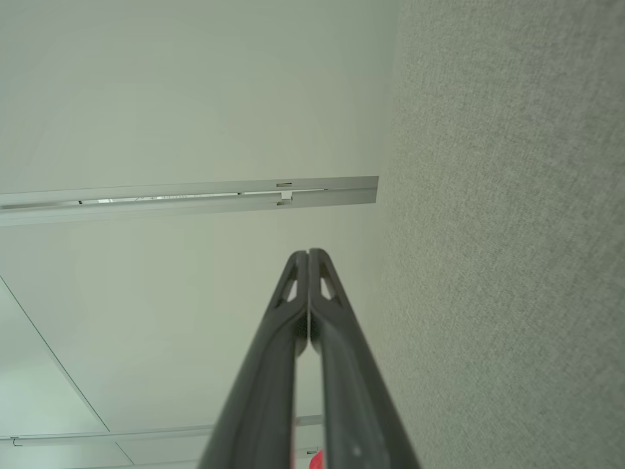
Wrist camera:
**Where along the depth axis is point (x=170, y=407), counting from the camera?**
Close to 119.9 cm.

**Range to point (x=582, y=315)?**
It's about 13.9 cm away.

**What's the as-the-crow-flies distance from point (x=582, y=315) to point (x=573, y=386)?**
Around 3.4 cm.

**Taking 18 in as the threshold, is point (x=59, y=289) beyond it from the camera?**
yes

